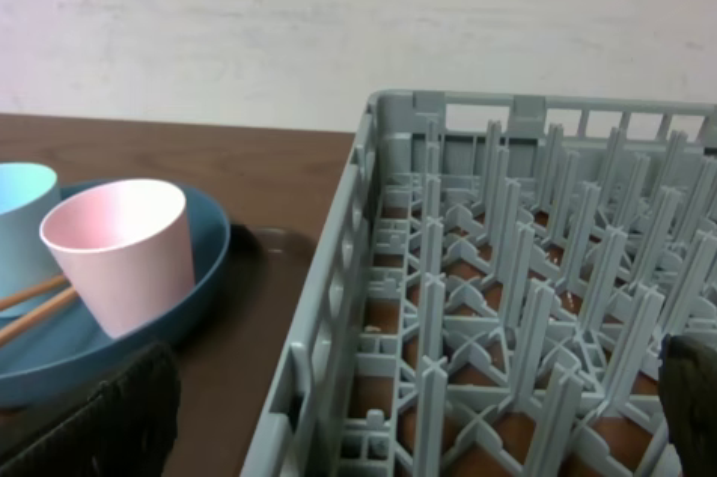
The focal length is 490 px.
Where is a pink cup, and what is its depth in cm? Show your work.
Position in the image: (116, 229)
Edge pixels: (93, 187), (171, 305)
Apparent size = √((171 - 93)² + (305 - 187)²) = 141 px
Real size ≈ 8.9 cm
Depth = focal length · real size / apparent size = 490 · 8.9 / 141 = 30.9 cm
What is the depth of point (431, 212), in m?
0.381
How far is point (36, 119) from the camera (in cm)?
62.1
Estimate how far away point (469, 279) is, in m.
0.380
